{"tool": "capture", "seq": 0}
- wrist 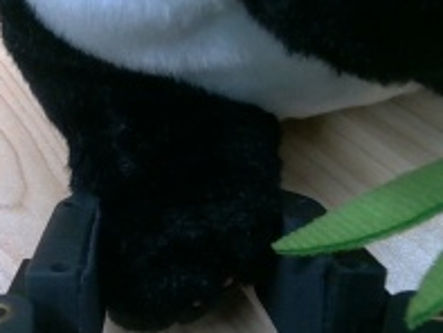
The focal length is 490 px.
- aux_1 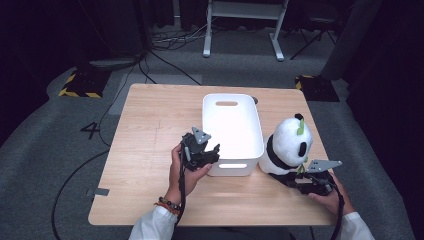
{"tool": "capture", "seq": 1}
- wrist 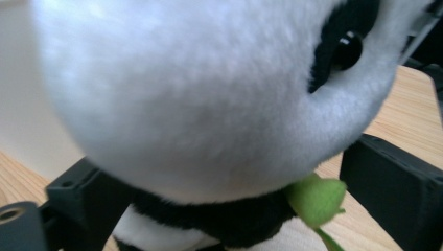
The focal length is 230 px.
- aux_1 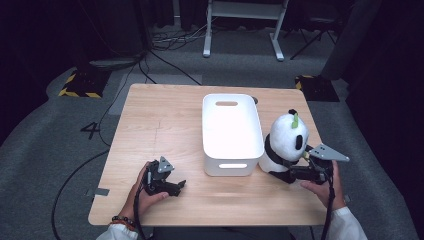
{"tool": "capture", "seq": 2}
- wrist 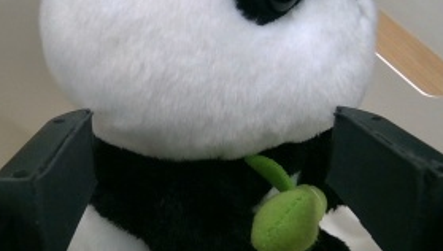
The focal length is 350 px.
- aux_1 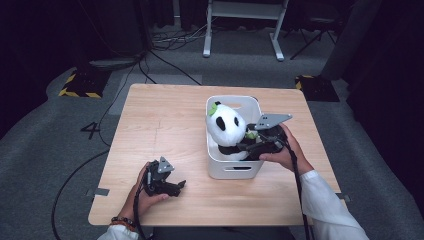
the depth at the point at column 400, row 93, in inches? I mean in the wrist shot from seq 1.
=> Relative to the camera, the point at column 400, row 93 sits at a depth of 13.2 inches.
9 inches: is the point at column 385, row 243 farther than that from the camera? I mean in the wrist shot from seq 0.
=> no
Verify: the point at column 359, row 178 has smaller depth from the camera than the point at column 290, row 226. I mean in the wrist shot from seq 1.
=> yes
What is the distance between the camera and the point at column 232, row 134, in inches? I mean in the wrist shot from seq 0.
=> Along the camera's viewing axis, the point at column 232, row 134 is 3.3 inches out.
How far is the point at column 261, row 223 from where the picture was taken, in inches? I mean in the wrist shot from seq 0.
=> From where the picture was taken, the point at column 261, row 223 is about 3.3 inches away.
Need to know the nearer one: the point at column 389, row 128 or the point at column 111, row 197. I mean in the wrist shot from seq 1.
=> Of the point at column 111, row 197 and the point at column 389, row 128, the one nearer the lens is the point at column 111, row 197.
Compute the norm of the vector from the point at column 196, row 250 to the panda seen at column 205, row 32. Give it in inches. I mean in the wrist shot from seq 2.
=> Measured in 3D, the distance from the point at column 196, row 250 to the panda seen at column 205, row 32 is 2.6 inches.
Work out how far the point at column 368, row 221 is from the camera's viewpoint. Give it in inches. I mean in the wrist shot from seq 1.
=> The depth of the point at column 368, row 221 is 7.7 inches.
